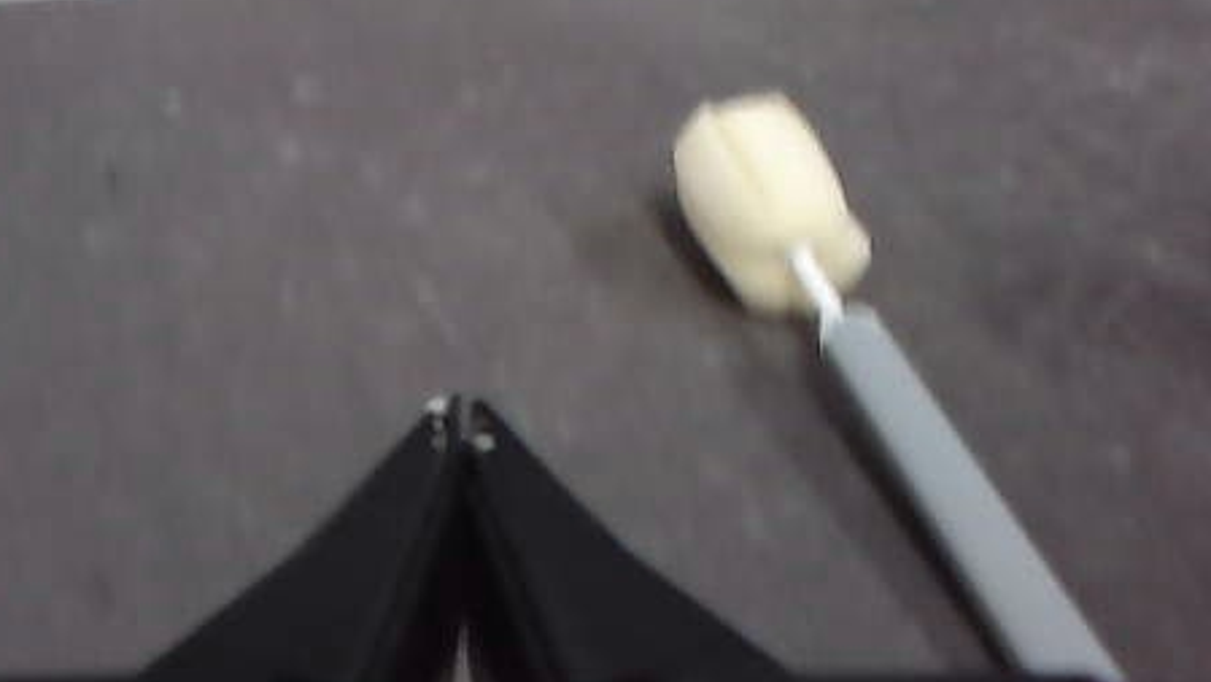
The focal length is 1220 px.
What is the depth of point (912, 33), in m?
0.684
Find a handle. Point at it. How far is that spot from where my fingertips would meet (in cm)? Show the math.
Where the fingertips would meet: pixel (459, 443), depth ≈ 13.3 cm
Handle: pixel (1018, 597), depth ≈ 28.5 cm
Forward = object depth - fingertip depth = 28.5 - 13.3 = 15.2 cm
Right of the fingertips ≈ 12.9 cm
Down from the fingertips ≈ 6.6 cm
Straight-line distance = √(forward² + right² + down²) = √(15.2² + 12.9² + 6.6²) = 21.0 cm
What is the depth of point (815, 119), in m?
0.577
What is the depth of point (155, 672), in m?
0.078
